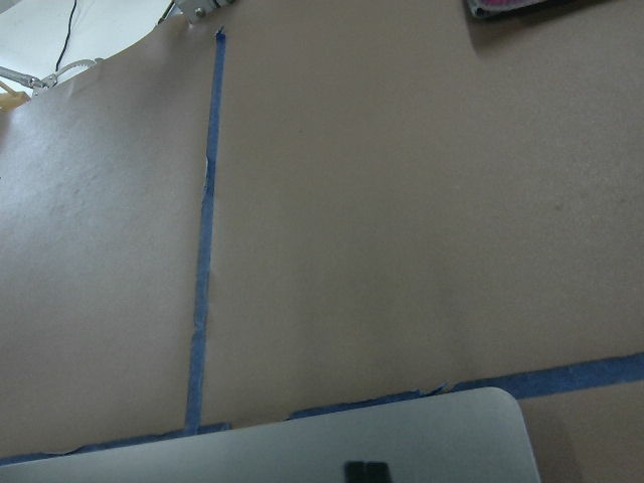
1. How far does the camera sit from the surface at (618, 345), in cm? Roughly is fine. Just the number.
18
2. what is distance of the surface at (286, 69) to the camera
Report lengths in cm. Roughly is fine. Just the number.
36
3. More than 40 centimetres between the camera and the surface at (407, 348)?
No.
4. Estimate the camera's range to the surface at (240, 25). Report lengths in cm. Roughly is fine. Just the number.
42
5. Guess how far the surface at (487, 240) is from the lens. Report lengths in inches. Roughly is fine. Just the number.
9
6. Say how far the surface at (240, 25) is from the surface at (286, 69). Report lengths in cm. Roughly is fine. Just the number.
10
